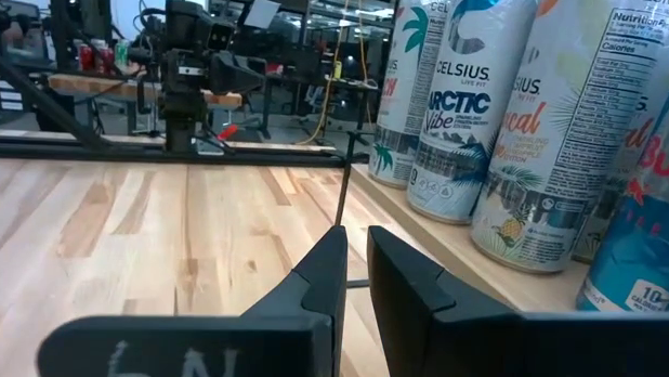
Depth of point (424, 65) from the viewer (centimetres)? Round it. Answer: 27 centimetres, roughly.
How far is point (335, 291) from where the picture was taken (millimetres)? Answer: About 66 millimetres.
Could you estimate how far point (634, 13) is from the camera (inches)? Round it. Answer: Depth: 6 inches.
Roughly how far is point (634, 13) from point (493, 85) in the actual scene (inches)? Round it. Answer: Estimated: 3 inches.
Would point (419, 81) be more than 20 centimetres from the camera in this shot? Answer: yes
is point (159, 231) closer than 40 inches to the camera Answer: yes
